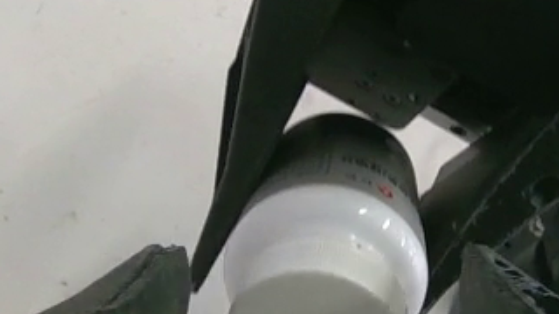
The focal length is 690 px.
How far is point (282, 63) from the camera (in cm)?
16.6
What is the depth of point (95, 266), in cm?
37.8
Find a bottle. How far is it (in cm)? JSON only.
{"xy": [325, 266], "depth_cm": 14.2}
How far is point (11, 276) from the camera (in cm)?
35.4
